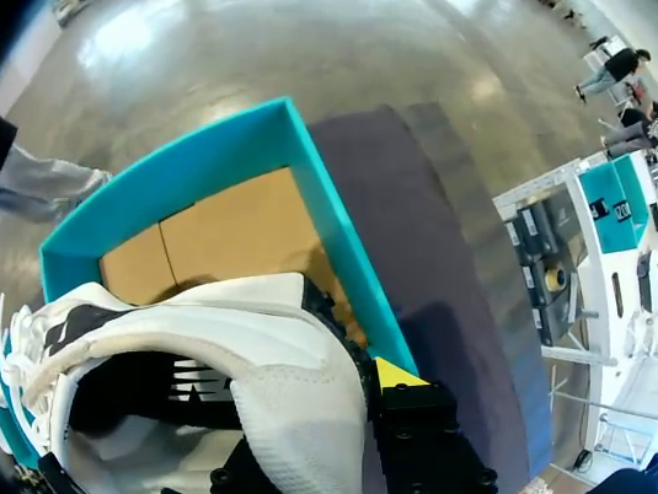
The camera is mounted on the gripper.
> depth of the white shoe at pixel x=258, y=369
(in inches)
2.6 inches
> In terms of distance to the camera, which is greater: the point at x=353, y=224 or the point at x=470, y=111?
the point at x=470, y=111
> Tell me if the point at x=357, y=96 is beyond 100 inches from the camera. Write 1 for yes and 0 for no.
0
